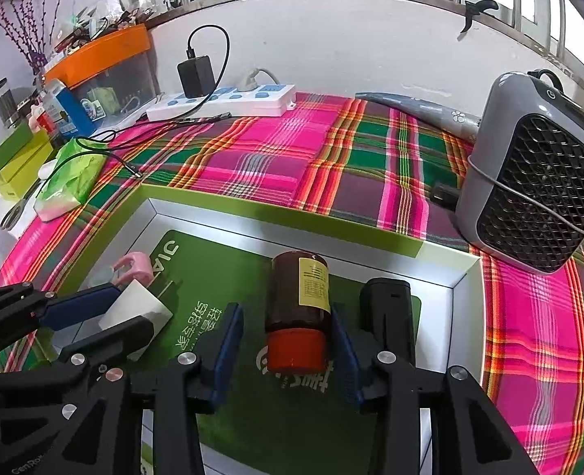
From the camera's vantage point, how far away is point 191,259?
0.526 feet

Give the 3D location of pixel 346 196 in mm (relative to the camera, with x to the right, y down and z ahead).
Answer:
(42, -32, 189)

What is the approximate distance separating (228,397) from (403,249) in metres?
0.120

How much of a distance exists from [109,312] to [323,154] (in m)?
0.223

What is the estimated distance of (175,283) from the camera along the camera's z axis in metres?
0.149

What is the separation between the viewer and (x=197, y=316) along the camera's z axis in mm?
134

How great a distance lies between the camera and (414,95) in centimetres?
39.2

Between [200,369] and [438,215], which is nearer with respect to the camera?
[200,369]

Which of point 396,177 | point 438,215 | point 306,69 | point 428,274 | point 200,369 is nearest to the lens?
point 200,369

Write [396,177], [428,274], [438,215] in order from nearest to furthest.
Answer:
[428,274]
[438,215]
[396,177]

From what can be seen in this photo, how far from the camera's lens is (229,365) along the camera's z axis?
0.084m

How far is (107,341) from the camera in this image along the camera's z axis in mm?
85

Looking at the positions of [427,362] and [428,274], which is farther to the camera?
[428,274]

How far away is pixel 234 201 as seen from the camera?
0.481ft

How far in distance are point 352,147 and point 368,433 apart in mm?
243

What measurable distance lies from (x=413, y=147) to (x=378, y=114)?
3.49 inches

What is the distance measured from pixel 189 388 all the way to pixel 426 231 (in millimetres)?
174

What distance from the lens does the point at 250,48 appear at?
1.329ft

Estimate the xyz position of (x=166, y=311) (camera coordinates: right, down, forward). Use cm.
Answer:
(-7.2, 4.2, 12.6)

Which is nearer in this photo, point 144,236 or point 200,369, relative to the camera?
point 200,369

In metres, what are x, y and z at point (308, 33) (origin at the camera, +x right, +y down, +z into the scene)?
(0.036, -0.387, 0.359)

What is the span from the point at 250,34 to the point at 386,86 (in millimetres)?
290

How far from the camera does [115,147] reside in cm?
30.1
